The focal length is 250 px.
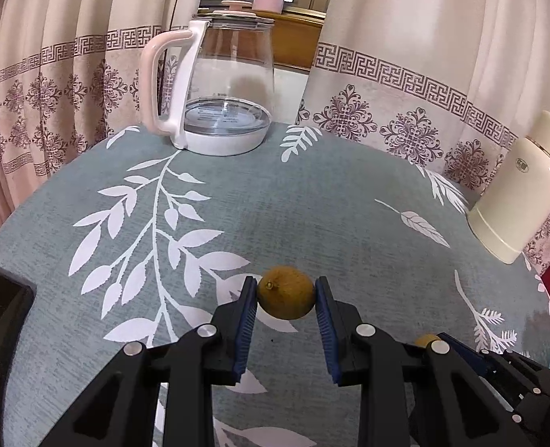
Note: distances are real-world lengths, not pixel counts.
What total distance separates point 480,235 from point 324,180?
10.66 inches

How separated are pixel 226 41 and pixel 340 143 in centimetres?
25.5

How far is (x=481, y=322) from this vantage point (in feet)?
0.567

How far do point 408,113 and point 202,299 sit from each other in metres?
0.495

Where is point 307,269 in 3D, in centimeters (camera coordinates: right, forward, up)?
(2.6, 19.7, -3.7)

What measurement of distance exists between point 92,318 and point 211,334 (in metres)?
0.118

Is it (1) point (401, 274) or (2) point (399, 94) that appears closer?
(1) point (401, 274)

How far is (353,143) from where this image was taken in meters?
0.420

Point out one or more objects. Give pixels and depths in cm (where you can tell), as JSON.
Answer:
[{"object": "cream thermos", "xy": [524, 188]}, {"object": "grey-green leaf-print tablecloth", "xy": [327, 208], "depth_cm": 26.2}, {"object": "glass kettle", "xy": [222, 91]}, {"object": "small brownish-yellow fruit", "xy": [285, 299], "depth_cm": 11.1}]

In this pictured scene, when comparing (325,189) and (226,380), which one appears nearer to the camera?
(226,380)

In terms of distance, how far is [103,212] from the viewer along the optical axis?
0.192 meters

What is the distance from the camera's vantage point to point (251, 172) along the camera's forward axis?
0.959 feet

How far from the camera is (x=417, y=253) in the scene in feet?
0.764

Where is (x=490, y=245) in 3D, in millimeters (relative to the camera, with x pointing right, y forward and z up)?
(332, 275, -35)

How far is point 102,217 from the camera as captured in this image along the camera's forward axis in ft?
0.615

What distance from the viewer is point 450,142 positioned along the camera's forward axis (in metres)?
0.406

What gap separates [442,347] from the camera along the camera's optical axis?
61 mm

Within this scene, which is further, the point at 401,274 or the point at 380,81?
the point at 380,81
